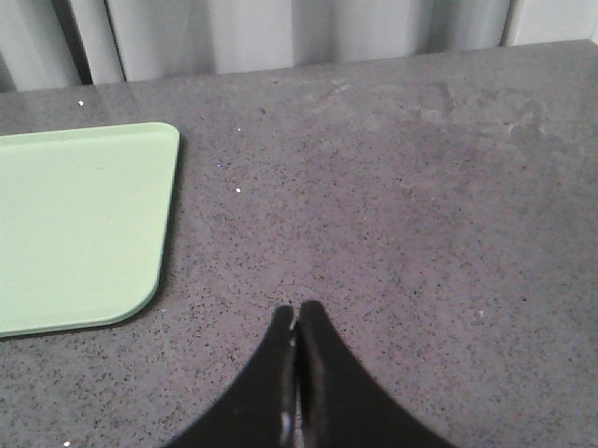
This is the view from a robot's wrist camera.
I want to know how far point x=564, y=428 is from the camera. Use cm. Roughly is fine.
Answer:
27 cm
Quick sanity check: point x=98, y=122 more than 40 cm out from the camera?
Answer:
yes
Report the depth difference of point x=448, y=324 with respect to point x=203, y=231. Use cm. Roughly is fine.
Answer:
-8 cm
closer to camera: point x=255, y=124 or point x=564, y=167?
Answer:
point x=564, y=167
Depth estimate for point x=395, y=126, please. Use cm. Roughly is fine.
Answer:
52 cm
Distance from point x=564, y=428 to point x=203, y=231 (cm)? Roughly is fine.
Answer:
30 cm
